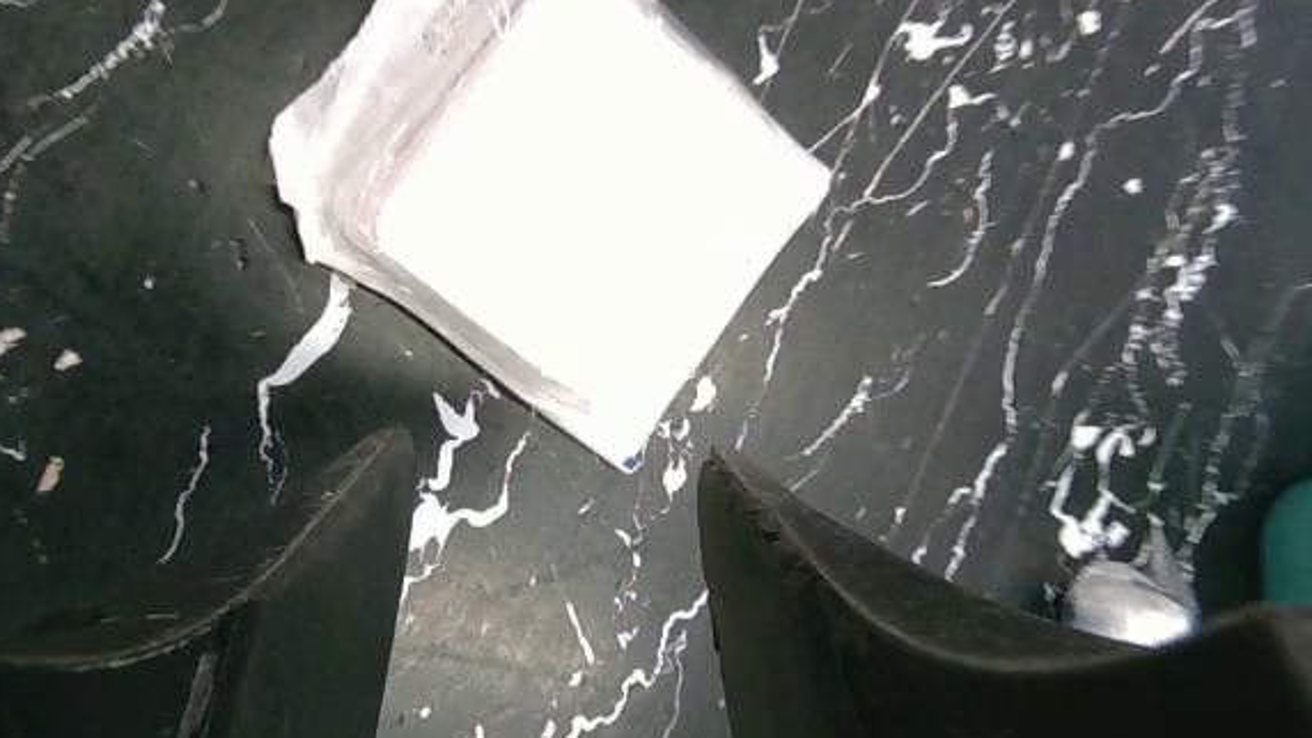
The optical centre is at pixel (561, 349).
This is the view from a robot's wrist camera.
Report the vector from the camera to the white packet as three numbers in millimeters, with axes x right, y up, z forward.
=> (-1, 31, 207)
